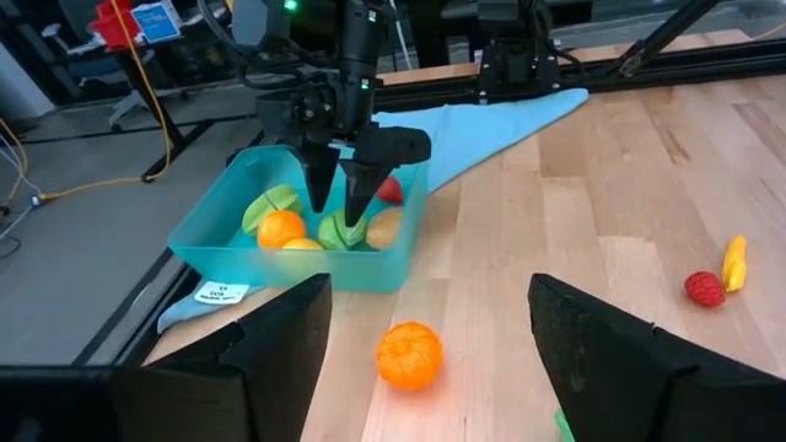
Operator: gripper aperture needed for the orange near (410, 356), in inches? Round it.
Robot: About 2 inches.
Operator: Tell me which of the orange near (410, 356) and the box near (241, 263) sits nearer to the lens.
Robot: The orange.
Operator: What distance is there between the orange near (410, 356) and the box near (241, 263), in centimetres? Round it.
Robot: About 21 centimetres.
